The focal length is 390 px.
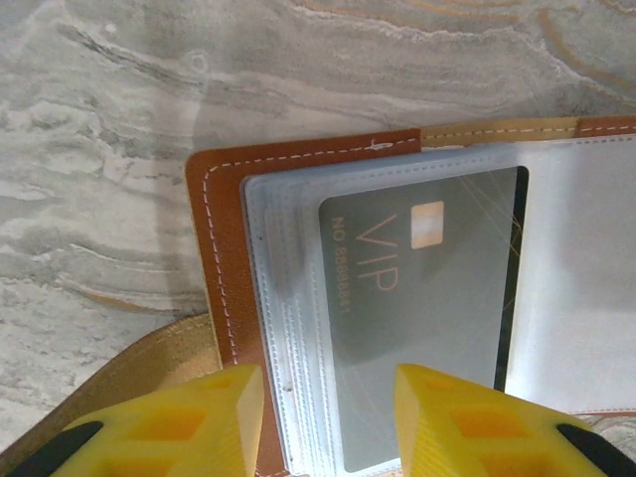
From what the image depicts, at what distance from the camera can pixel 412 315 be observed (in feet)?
0.328

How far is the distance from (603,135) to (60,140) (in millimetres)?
131

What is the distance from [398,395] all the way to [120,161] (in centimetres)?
8.0

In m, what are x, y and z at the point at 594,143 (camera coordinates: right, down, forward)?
(0.072, -0.025, 0.102)

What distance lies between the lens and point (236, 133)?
0.089 meters

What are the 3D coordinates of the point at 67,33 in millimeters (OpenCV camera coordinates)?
(-50, -40, 75)

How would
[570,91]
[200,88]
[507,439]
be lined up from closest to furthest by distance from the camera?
1. [507,439]
2. [200,88]
3. [570,91]

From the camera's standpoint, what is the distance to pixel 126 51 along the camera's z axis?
7.8 cm

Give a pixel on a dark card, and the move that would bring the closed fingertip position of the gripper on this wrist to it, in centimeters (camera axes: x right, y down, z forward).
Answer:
[510,288], offset (5.0, -2.1, 1.3)

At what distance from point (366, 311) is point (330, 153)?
4.0 centimetres

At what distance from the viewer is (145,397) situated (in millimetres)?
71

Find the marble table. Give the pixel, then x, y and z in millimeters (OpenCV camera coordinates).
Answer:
[99, 119], at (-47, -25, 81)

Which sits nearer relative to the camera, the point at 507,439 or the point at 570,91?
the point at 507,439

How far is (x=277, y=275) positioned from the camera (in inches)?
3.62

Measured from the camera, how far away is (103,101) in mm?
80

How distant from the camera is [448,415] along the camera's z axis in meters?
0.066

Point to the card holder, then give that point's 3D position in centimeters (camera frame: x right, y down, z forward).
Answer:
(224,248), at (-2.3, 0.2, 9.1)

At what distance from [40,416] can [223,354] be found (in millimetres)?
52

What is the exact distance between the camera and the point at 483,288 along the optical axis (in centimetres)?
10.3

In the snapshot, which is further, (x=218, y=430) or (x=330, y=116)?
(x=330, y=116)

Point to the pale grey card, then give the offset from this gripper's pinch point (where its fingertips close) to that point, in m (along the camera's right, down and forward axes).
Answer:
(417, 318), offset (0.023, -0.015, 0.008)
